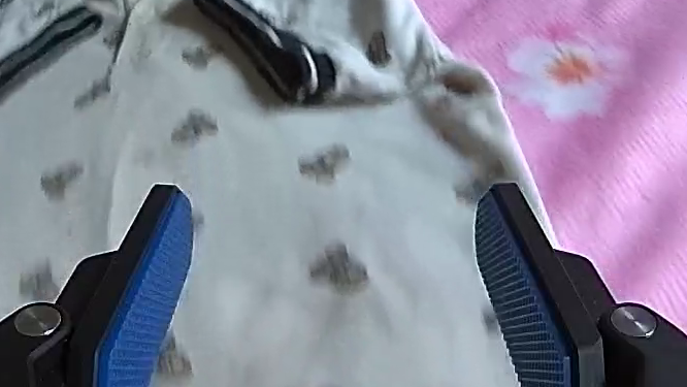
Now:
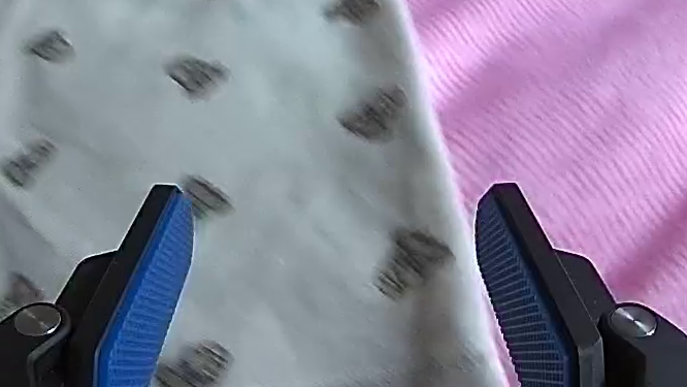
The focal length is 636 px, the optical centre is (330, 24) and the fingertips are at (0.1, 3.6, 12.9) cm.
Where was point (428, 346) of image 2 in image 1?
out of view
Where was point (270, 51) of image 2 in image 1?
[429, 384]
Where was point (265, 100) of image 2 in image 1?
out of view
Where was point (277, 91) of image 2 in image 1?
out of view
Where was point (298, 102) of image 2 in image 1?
out of view
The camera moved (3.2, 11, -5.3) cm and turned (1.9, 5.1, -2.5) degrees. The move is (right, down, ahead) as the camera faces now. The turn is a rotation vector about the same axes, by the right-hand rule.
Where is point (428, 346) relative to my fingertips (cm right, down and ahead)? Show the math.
Same point in image 1: out of view, so can't triangulate
Estimated depth ~ 14.9 cm
Right of the camera ~ 2.5 cm
Down from the camera ~ 8.4 cm
Offset = (right, down, depth) - fingertips = (2.5, 8.4, 14.9) - (0.1, 3.6, 12.9) = (2.4, 4.8, 2.0) cm
Between the fingers? no
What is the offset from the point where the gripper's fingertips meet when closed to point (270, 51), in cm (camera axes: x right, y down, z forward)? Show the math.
Same point in image 1: (429, 384)
Lens distortion: too large to triangulate
Estimated depth ~ 22.8 cm
Right of the camera = (x - centre x) * depth / focal length = (270 - 330) * 22.8 / 636 = -2.2 cm
Down from the camera = (y - centre y) * depth / focal length = (51 - 24) * 22.8 / 636 = 1.0 cm
Offset = (right, down, depth) - fingertips = (-2.2, 1.0, 22.8) - (0.1, 3.6, 12.9) = (-2.3, -2.6, 9.9) cm
Between the fingers? no
